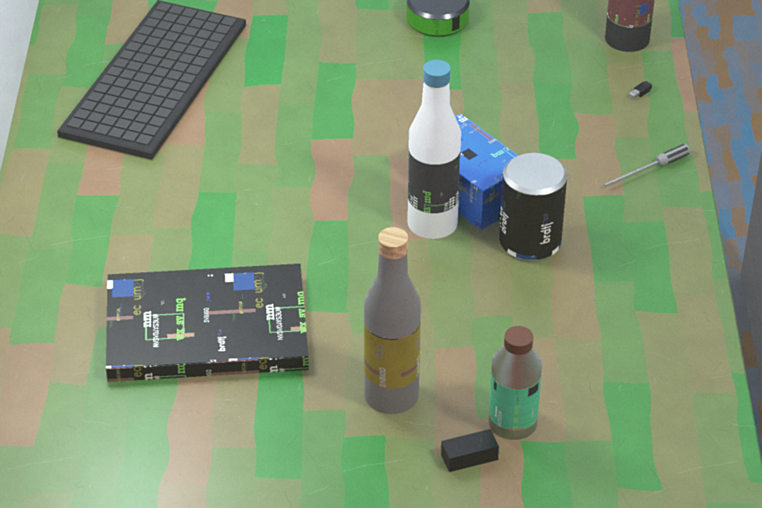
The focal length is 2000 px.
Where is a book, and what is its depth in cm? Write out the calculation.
Location: (205, 322)
Edge pixels: (106, 328), (304, 316)
Size in the image = sqrt((304 - 106)**2 + (328 - 316)**2) = 198 px
Physical size ~ 22.2 cm
Distance = focal length * physical size / size in the image = 2000 * 22.2 / 198 = 224.2 cm
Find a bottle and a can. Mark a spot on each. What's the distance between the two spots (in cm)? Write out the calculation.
Bottle: at (392, 329), depth ~ 208.4 cm
Can: at (533, 206), depth ~ 229.1 cm
Offset in the image plane ~ 21.0 cm
Depth offset = 229.1 - 208.4 = 20.7 cm
Total distance = sqrt(offset in the image plane**2 + depth offset**2) = sqrt(21.0**2 + 20.7**2) = 29.5 cm
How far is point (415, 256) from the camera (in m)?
2.358
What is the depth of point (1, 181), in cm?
245.6
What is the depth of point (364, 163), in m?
2.485
